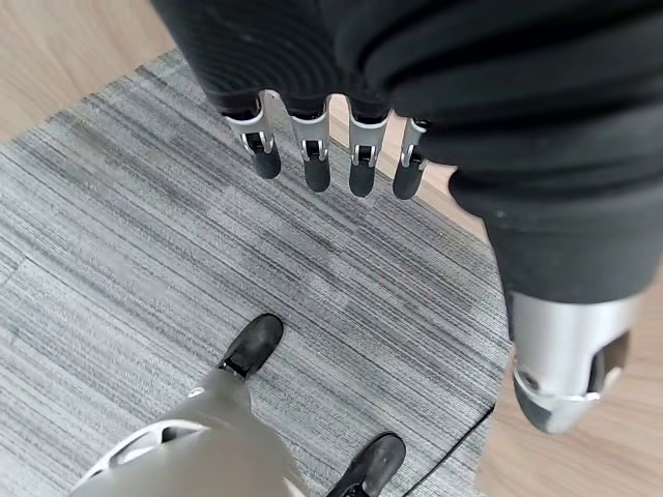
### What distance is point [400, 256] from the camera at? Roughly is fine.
about 65 cm

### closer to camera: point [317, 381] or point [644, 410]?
point [644, 410]

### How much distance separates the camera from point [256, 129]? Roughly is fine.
about 14 cm

